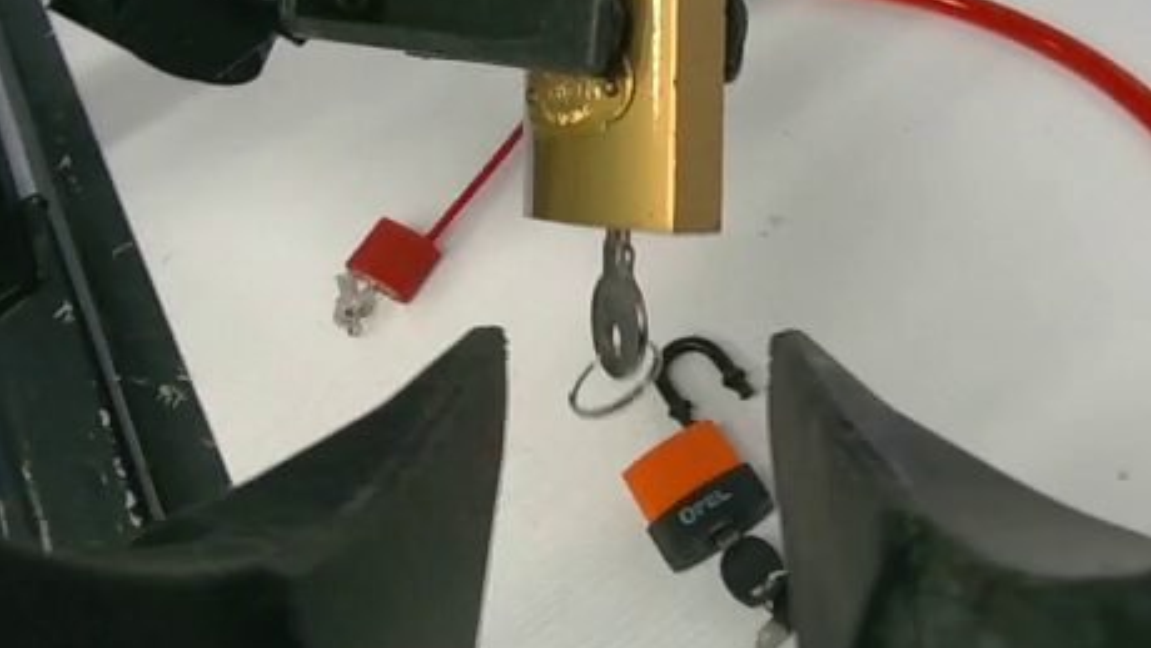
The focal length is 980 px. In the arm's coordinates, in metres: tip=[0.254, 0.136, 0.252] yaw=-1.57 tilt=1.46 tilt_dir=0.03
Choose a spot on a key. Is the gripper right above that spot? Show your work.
Key: at (621, 303)
Where the gripper would land: (637, 353)
Offset right in the picture ≈ -0.002 m
Offset up in the picture ≈ 0.008 m
Picture right, in the arm's axes = (cos(yaw), sin(yaw)) = (cos(-1.57), sin(-1.57)) = (0.001, -1.000)
Picture up, in the arm's axes = (-sin(yaw), cos(yaw)) = (1.000, 0.001)
Move = offset right * picture right + offset up * picture up = -0.002 * (0.001, -1.000) + 0.008 * (1.000, 0.001) = (0.008, 0.002) m
Target = tip + move = (0.254, 0.136) + (0.008, 0.002) = (0.262, 0.138) m
Distance to move = sqrt(0.008^2 + 0.002^2) = 0.008 m
Lined up (within 0.02 m)? 0.008 < 0.02, so yes
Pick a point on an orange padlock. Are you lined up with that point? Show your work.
Orange padlock: at (689, 491)
Where the gripper would land: (637, 353)
Offset right in the picture ≈ -0.034 m, ignoring height (the point only appears right of the landing spot because of the viewpoint)
Offset up in the picture ≈ 0.052 m, ignoring height (the point only appears below the landing spot because of the viewpoint)
Picture right, in the arm's axes = (cos(yaw), sin(yaw)) = (cos(-1.57), sin(-1.57)) = (0.001, -1.000)
Picture up, in the arm's axes = (-sin(yaw), cos(yaw)) = (1.000, 0.001)
Move = offset right * picture right + offset up * picture up = -0.034 * (0.001, -1.000) + 0.052 * (1.000, 0.001) = (0.052, 0.034) m
Target = tip + move = (0.254, 0.136) + (0.052, 0.034) = (0.306, 0.170) m
Distance to move = sqrt(0.052^2 + 0.034^2) = 0.062 m
Lined up (within 0.02 m)? 0.062 >= 0.02, so no
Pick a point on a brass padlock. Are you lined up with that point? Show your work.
Brass padlock: at (634, 98)
Where the gripper would land: (637, 353)
Offset right in the picture ≈ 0.007 m
Offset up in the picture ≈ 0.024 m
Picture right, in the arm's axes = (cos(yaw), sin(yaw)) = (cos(-1.57), sin(-1.57)) = (0.001, -1.000)
Picture up, in the arm's axes = (-sin(yaw), cos(yaw)) = (1.000, 0.001)
Move = offset right * picture right + offset up * picture up = 0.007 * (0.001, -1.000) + 0.024 * (1.000, 0.001) = (0.024, -0.007) m
Target = tip + move = (0.254, 0.136) + (0.024, -0.007) = (0.278, 0.129) m
Distance to move = sqrt(0.024^2 + (-0.007)^2) = 0.025 m
Lined up (within 0.02 m)? 0.025 >= 0.02, so no
